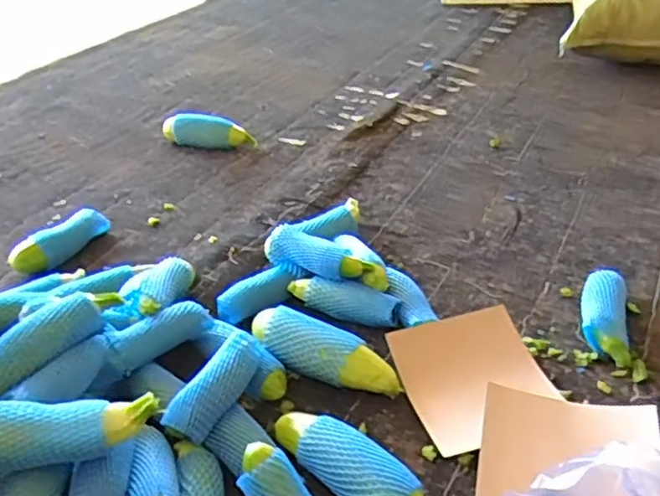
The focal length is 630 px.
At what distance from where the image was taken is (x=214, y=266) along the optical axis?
1242 mm

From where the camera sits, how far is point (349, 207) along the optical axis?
1354 millimetres

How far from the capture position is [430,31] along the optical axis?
239.0 cm

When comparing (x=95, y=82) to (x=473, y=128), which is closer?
(x=473, y=128)

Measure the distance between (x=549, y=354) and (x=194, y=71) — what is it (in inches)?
62.76

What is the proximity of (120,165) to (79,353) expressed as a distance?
85.4 centimetres

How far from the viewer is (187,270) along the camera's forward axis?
3.829ft

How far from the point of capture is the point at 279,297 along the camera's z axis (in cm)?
114.8

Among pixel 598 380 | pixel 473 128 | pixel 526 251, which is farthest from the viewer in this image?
pixel 473 128

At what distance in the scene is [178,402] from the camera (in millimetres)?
849

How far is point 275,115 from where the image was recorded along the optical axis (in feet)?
6.167

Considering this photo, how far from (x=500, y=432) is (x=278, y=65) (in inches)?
63.37

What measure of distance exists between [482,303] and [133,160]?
1008 mm

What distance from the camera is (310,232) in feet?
4.073

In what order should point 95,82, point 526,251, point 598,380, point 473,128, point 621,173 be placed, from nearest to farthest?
point 598,380 < point 526,251 < point 621,173 < point 473,128 < point 95,82

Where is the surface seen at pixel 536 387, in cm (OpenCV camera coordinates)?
(31.3, 21.2, 95.4)

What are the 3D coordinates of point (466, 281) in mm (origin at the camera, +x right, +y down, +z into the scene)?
(263, 64, 1207)

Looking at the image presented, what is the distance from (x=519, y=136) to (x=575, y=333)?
30.69 inches

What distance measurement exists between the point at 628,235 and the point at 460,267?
37.0 cm

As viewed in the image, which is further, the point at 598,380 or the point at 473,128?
the point at 473,128

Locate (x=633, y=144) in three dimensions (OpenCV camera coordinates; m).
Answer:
(0.800, -0.273, 1.657)

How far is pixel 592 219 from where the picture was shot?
53.88 inches

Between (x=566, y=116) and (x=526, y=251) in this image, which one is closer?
(x=526, y=251)
